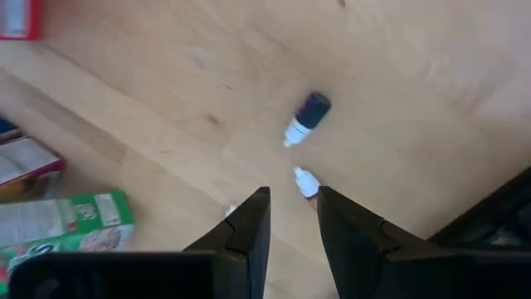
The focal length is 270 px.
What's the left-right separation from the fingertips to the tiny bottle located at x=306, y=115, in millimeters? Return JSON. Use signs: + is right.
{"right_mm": 18}
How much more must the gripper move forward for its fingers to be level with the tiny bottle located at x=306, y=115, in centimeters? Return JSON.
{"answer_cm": 9.2}
